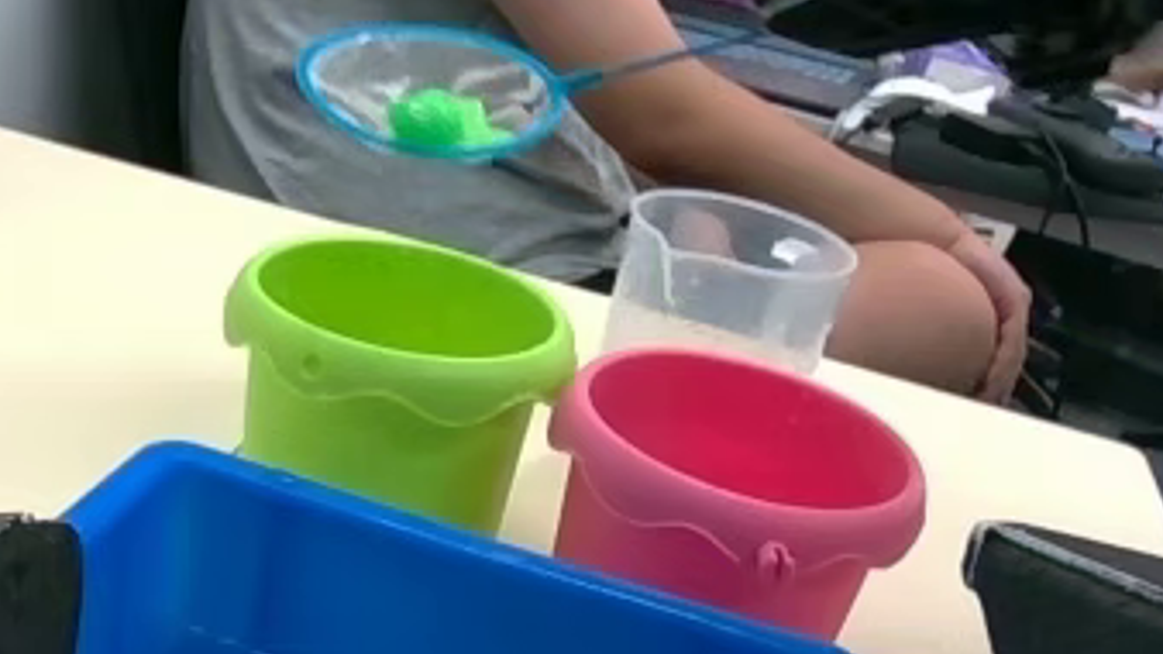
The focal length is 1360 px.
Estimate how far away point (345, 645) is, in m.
0.368
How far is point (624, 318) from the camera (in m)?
0.600
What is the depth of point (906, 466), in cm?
43.7
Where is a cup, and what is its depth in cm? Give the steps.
Position in the image: (727, 280)
Edge pixels: (621, 264), (837, 310)
Apparent size = √((837 - 621)² + (310 - 264)²) = 221 px
True size ≈ 9.3 cm
Depth = focal length · true size / apparent size = 1360 · 9.3 / 221 = 57.2 cm
